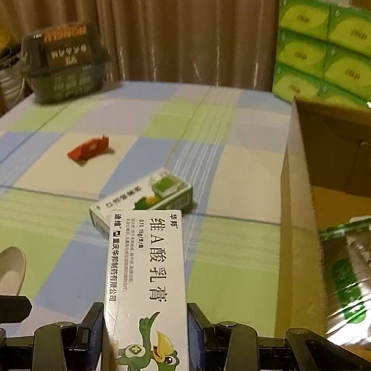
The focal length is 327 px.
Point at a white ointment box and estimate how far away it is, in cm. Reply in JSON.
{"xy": [145, 292], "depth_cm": 13.5}
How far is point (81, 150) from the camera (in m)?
0.484
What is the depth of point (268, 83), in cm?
135.5
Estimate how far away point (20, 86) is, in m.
1.452
